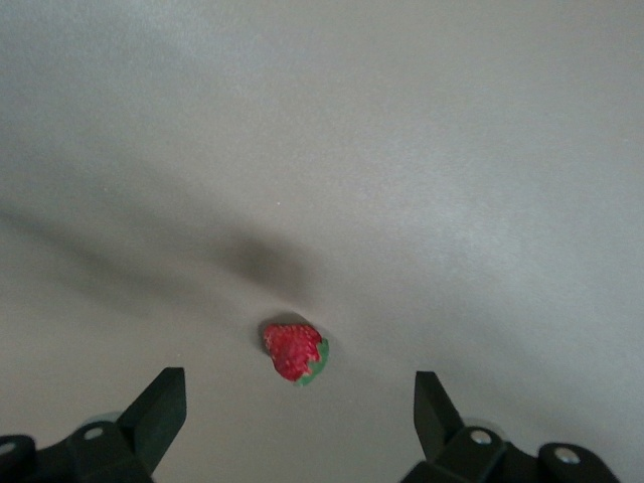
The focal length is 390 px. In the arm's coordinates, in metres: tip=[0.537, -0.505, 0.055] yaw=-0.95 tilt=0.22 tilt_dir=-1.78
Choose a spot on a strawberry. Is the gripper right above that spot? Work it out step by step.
Strawberry: at (298, 349)
Where the gripper would land: (293, 343)
Error right in the image ~ 0.002 m
Error up in the image ~ -0.003 m
Image right, in the arm's axes = (cos(yaw), sin(yaw)) = (cos(-0.95), sin(-0.95)) = (0.582, -0.813)
Image up, in the arm's axes = (-sin(yaw), cos(yaw)) = (0.813, 0.582)
Move = error right * image right + error up * image up = 0.002 * (0.582, -0.813) + (-0.003) * (0.813, 0.582) = (-0.001, -0.003) m
Goal = tip + move = (0.537, -0.505) + (-0.001, -0.003) = (0.536, -0.508) m
Length of the move = sqrt((-0.001)**2 + (-0.003)**2) = 0.003 m
Lined up (within 0.02 m)? 0.003 < 0.02, so yes
